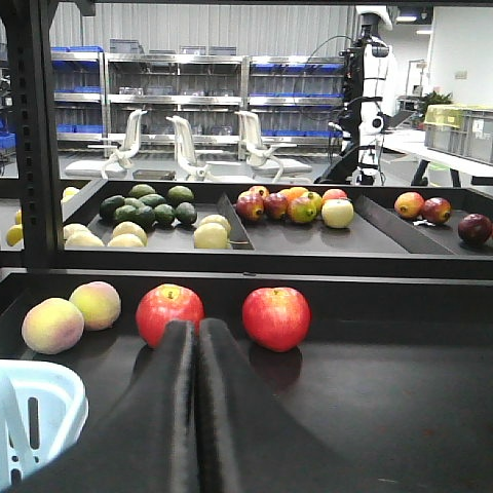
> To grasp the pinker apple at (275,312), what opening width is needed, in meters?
Around 0.095 meters
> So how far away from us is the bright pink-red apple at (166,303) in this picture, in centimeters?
Around 69.9 centimeters
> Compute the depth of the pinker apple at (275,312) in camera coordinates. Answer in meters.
Around 0.702 meters
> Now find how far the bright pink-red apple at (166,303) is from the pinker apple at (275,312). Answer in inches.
Around 5.9 inches
